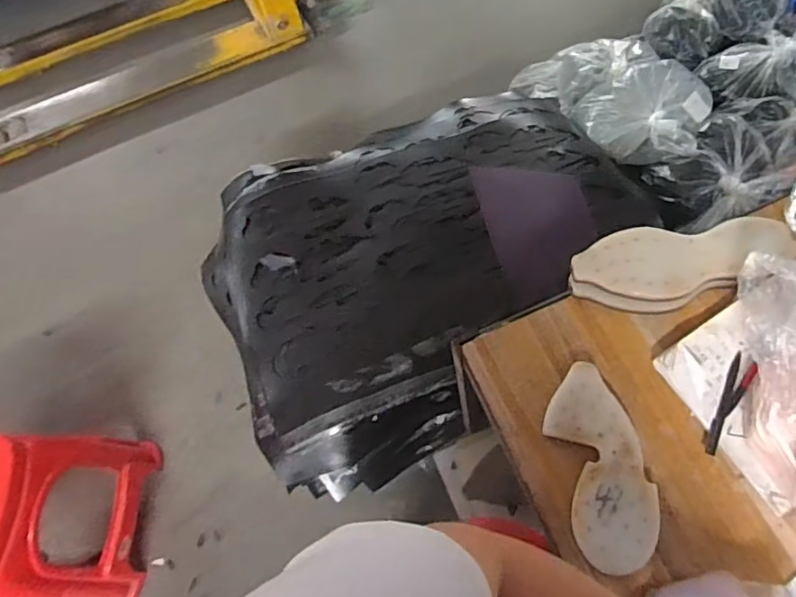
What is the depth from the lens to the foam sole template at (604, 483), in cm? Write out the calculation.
Edges: (572, 364), (636, 574)
Real span across the view ≈ 25.3 cm
Apparent span = √((636 - 572)² + (574 - 364)²) = 220 px
Focal length ≈ 560 px
Distance = focal length · real span / apparent span = 560 · 25.3 / 220 = 64.4 cm
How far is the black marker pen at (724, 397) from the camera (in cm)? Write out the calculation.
Edges: (741, 356), (707, 454)
Real span across the view ≈ 12.5 cm
Apparent span = √((741 - 707)² + (454 - 356)²) = 104 px
Distance = focal length · real span / apparent span = 560 · 12.5 / 104 = 67.3 cm
